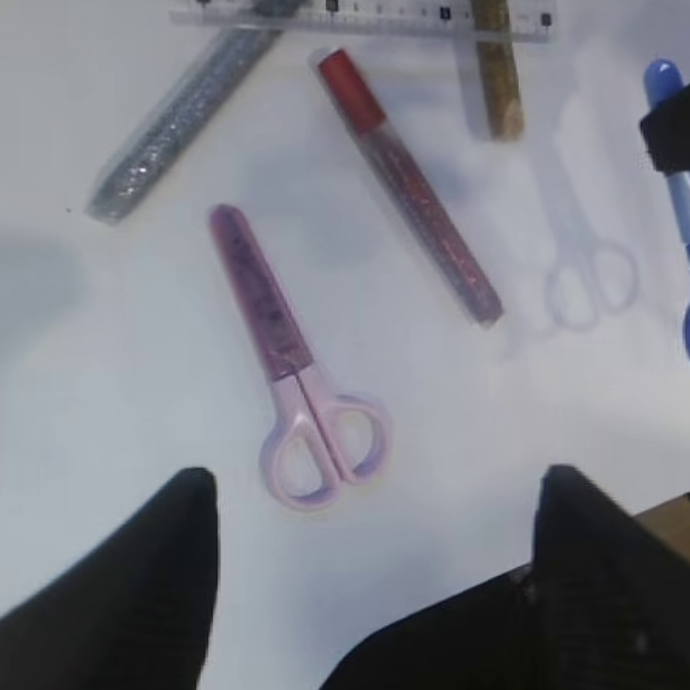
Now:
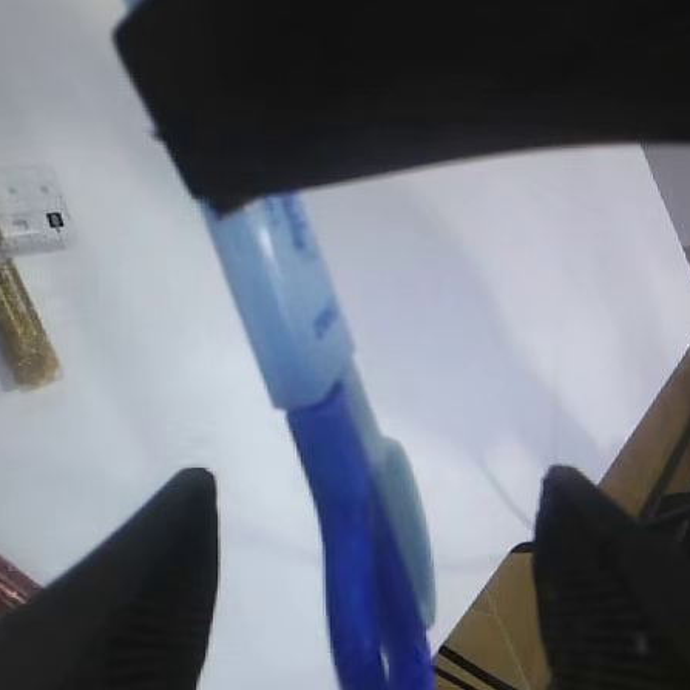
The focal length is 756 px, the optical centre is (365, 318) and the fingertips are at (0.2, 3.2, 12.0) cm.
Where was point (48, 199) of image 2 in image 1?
[545, 3]
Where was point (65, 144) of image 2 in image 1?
out of view
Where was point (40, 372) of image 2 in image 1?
[511, 131]
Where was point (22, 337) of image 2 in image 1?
[505, 102]
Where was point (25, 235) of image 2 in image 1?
[525, 27]
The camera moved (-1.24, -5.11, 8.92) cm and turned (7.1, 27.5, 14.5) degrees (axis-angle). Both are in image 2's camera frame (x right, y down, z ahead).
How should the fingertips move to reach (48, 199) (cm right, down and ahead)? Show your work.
Match in image 1: (545, 3)
Lens distortion: small
Corrected for the turn = (545, 3) rotated by (-7.1, -27.5, -14.5) degrees = (106, 114)
Disparity in y = 114 - 199 = -85 px
Pixels from centre = 114 - 318 = -204 px
Depth = (focal length * move down - pixels from centre * move ahead) / disparity = (756 * (-5.11) - (-204) * 8.92) / (-85) = (-3863.16 - (-1819.68)) / (-85) = -2043.48 / (-85) = 24.0 cm
Right of the camera = (x - centre x) * depth / focal length = (48 - 365) * 24.0 / 756 = -10.1 cm
Down from the camera = (y - centre y) * depth / focal length = (199 - 318) * 24.0 / 756 = -3.8 cm
From the fingertips = (right, down, depth) - fingertips = (-10.1, -3.8, 24.0) - (0.2, 3.2, 12.0) = (-10.3, -7.0, 12.0) cm
Between the fingers? no
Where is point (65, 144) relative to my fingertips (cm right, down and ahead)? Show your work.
Match in image 1: out of view, so can't triangulate
Depth: about 27.3 cm
Right of the camera: about -10.7 cm
Down from the camera: about -6.2 cm
From the fingertips = (right, down, depth) - fingertips = (-10.7, -6.2, 27.3) - (0.2, 3.2, 12.0) = (-10.9, -9.4, 15.3) cm
Between the fingers? no
